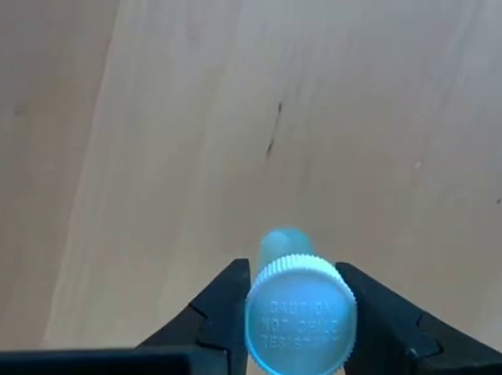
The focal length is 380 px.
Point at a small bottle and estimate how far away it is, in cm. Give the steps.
Position in the image: (300, 308)
Edges: (246, 306), (356, 306)
Apparent size = 356 - 246 = 110 px
Physical size ≈ 2.3 cm
Depth = focal length × physical size / apparent size = 380 × 2.3 / 110 = 7.9 cm
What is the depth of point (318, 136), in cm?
15.8
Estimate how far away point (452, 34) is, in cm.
15.2
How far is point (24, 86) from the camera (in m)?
0.154
